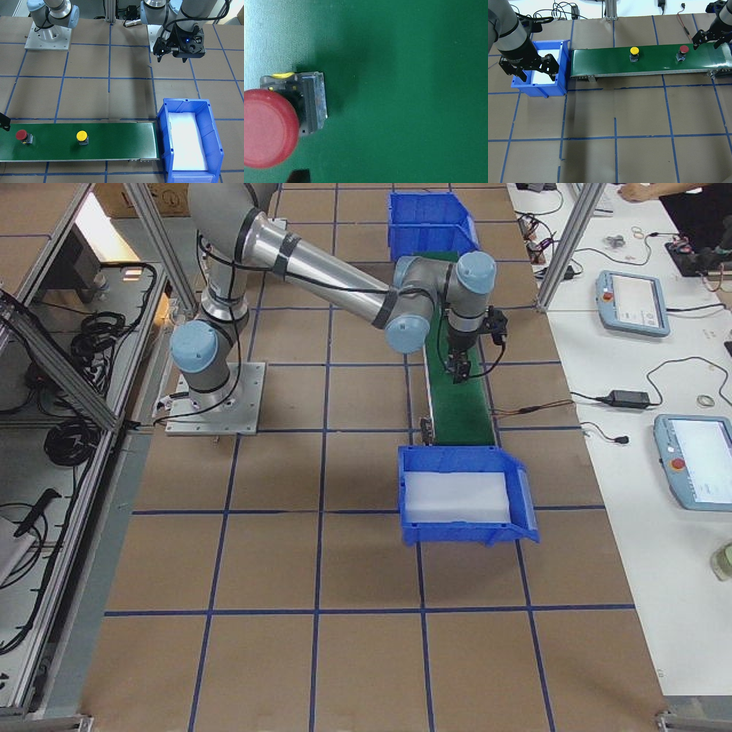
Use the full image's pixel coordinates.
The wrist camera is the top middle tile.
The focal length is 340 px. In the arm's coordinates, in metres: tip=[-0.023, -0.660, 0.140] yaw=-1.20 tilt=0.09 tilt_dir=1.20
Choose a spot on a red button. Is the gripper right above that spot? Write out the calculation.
Red button: pixel (259, 129)
Spot straight below the gripper: (412, 137)
Error right in the picture ~ -0.073 m
Error up in the picture ~ 0.022 m
Picture right, in the arm's axes = (cos(yaw), sin(yaw)) = (cos(-1.20), sin(-1.20)) = (0.362, -0.932)
Picture up, in the arm's axes = (-sin(yaw), cos(yaw)) = (0.932, 0.362)
Move = error right * picture right + error up * picture up = -0.073 * (0.362, -0.932) + 0.022 * (0.932, 0.362) = (-0.006, 0.076) m
Goal = tip + move = (-0.023, -0.660) + (-0.006, 0.076) = (-0.029, -0.584) m
Length of the move = sqrt((-0.006)**2 + 0.076**2) = 0.076 m
Lined up (within 0.02 m)? 0.076 >= 0.02, so no
